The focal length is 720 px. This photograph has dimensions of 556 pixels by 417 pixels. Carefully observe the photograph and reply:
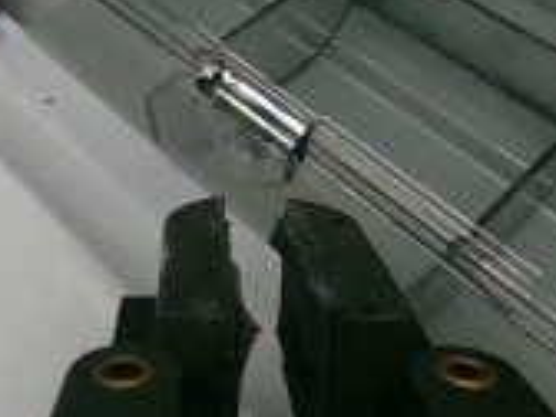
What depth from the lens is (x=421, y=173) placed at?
157mm

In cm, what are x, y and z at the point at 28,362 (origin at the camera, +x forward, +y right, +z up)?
(13.2, -4.7, -2.9)

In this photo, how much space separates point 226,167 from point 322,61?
0.056m

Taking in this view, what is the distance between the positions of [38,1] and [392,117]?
80 mm

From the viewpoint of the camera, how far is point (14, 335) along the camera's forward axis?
5.29 inches

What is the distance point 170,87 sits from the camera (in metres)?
0.123

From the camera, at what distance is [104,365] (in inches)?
2.66

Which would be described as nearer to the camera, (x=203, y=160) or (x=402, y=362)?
(x=402, y=362)

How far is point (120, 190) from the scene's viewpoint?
15.4 cm

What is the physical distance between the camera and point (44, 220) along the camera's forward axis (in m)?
0.149

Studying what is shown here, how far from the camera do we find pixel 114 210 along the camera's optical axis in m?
0.151

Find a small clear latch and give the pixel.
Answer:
(256, 127)

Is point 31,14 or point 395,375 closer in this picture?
point 395,375

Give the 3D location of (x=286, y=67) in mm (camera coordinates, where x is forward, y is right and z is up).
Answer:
(167, 1, 32)

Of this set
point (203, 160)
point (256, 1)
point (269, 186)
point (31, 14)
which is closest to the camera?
point (269, 186)

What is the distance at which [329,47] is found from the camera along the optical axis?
17.5 cm

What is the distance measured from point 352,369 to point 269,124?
0.043 metres
